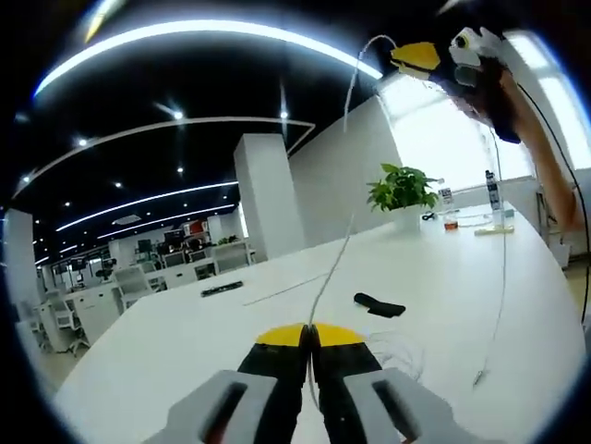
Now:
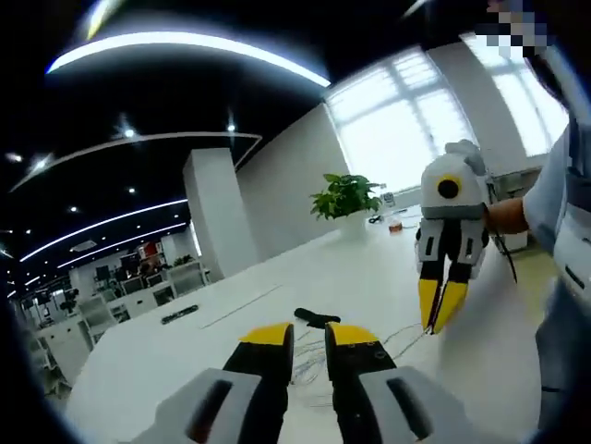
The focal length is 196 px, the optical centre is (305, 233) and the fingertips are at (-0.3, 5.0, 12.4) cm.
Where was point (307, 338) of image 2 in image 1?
[373, 326]
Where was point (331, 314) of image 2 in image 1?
[394, 302]
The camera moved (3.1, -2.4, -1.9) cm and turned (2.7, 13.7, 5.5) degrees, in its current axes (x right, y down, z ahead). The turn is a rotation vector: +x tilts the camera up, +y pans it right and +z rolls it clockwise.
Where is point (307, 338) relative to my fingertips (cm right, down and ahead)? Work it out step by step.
Same point in image 1: (373, 326)
Lens distortion: too large to triangulate
Depth ≈ 24.2 cm
Right of the camera ≈ 0.3 cm
Down from the camera ≈ 14.4 cm
From the fingertips = (right, down, depth) − fingertips = (0.3, 14.4, 24.2) − (-0.3, 5.0, 12.4) = (0.6, 9.4, 11.8) cm
Between the fingers? no
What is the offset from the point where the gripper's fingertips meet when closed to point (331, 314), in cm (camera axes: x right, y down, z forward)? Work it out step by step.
Same point in image 1: (394, 302)
Lens distortion: too large to triangulate
Depth ≈ 30.4 cm
Right of the camera ≈ 4.3 cm
Down from the camera ≈ 13.4 cm
From the fingertips = (right, down, depth) − fingertips = (4.3, 13.4, 30.4) − (-0.3, 5.0, 12.4) = (4.6, 8.4, 18.0) cm
Between the fingers? no
